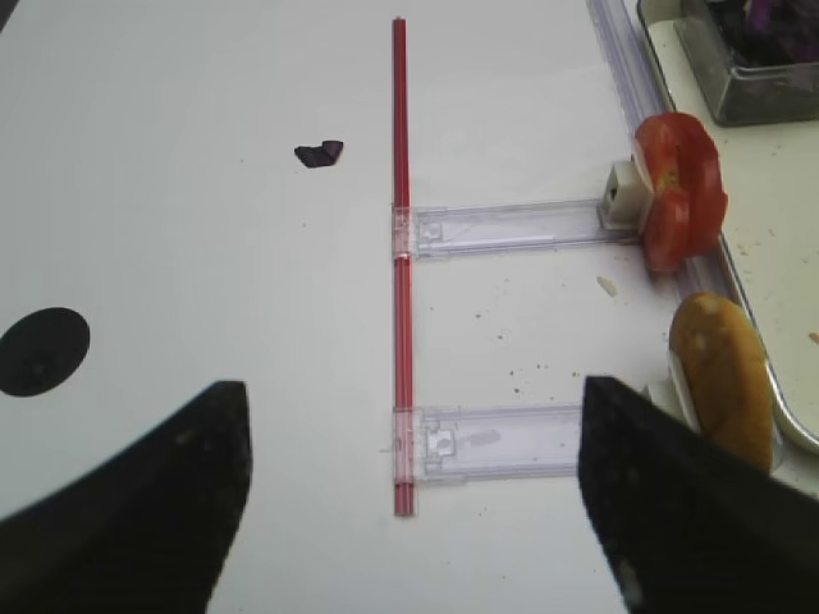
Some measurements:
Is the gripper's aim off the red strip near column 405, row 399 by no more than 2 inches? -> nope
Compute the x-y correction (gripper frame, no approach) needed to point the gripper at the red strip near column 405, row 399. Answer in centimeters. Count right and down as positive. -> -0.2, 10.5
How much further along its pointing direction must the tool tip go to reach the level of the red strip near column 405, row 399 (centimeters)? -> 17.3
